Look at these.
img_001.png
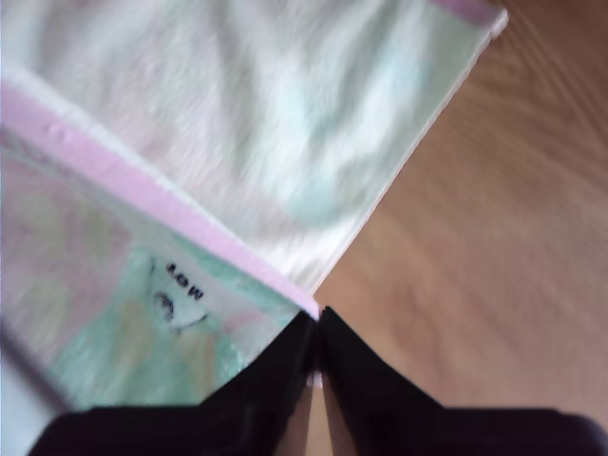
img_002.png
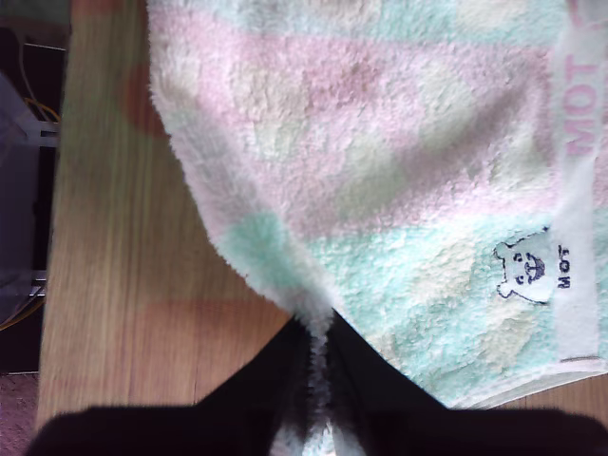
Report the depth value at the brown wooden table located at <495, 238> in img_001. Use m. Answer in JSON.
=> {"answer_m": 0.240}
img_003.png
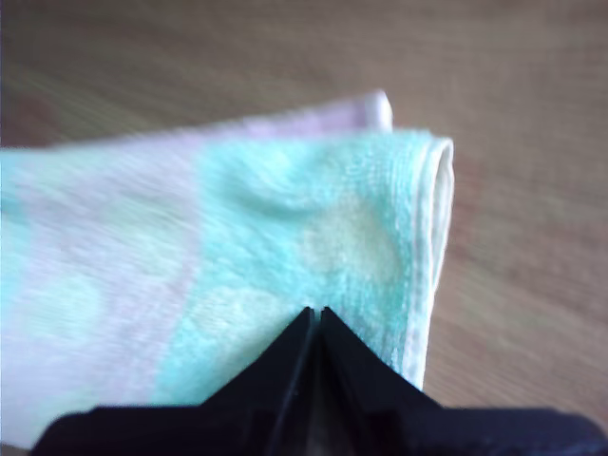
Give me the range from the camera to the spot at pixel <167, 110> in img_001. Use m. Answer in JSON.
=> {"answer_m": 0.244}
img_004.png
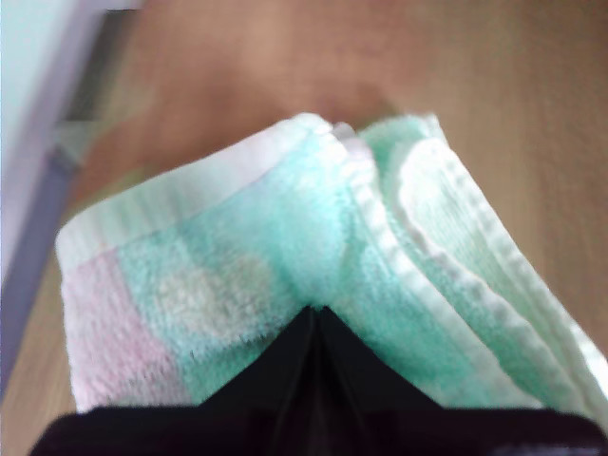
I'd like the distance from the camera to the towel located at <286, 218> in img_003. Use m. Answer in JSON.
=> {"answer_m": 0.146}
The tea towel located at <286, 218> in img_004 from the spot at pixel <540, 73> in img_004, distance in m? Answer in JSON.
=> {"answer_m": 0.109}
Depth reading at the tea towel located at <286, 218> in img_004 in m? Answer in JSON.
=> {"answer_m": 0.129}
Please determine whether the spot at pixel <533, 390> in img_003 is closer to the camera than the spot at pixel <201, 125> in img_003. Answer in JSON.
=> {"answer": true}
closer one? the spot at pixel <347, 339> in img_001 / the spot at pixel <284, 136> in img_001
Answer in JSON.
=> {"answer": "spot at pixel <347, 339> in img_001"}
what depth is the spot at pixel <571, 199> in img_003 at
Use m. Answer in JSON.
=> {"answer_m": 0.128}
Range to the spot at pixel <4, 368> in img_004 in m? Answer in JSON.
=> {"answer_m": 0.141}
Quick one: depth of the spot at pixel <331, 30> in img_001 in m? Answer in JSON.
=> {"answer_m": 0.248}
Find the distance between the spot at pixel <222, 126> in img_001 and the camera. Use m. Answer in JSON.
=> {"answer_m": 0.244}
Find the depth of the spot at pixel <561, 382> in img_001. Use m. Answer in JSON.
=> {"answer_m": 0.235}
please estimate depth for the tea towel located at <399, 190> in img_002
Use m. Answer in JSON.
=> {"answer_m": 0.166}
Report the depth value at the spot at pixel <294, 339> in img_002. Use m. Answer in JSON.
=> {"answer_m": 0.106}
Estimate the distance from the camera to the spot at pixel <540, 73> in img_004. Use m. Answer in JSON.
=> {"answer_m": 0.158}
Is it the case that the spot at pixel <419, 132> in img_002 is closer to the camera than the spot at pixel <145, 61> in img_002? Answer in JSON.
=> {"answer": false}
